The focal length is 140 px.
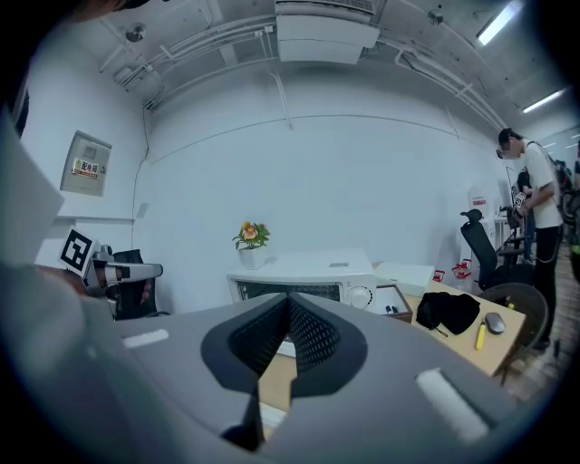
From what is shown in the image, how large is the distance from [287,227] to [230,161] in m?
0.773

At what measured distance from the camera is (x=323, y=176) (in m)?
1.059

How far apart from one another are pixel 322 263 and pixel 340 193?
2.727 feet

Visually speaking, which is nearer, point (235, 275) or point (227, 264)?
point (235, 275)

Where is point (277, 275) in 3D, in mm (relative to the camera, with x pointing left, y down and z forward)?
(33, 123, 334)

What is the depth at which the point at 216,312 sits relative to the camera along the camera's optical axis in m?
0.071

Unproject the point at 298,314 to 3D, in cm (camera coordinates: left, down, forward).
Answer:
(-0.6, 6.4, 9.0)

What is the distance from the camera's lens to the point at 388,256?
3.386ft

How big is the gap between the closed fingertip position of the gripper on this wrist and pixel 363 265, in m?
0.262

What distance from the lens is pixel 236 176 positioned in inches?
42.67

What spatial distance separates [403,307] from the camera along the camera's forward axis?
1.053 feet

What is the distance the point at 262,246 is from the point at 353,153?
3.728 feet

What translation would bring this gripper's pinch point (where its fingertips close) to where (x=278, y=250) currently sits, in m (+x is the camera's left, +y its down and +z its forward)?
(0.089, 0.129, 0.957)

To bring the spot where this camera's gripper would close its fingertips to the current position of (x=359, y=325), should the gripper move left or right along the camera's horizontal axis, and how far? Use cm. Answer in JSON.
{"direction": "right", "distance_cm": 4.4}

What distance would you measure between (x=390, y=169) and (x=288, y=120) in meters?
1.026

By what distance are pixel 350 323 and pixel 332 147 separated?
1286mm

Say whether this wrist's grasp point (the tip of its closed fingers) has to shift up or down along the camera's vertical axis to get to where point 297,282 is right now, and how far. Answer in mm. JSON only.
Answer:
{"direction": "down", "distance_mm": 78}

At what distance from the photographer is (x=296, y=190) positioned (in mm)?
1064

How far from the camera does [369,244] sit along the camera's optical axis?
1039 mm

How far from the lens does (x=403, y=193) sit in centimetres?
103.6

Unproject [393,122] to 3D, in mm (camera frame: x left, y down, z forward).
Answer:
(-1101, -1121, 1047)

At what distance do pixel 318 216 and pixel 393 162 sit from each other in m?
0.914

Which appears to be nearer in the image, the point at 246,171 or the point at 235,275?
the point at 235,275

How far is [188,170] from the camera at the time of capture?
110.6 cm
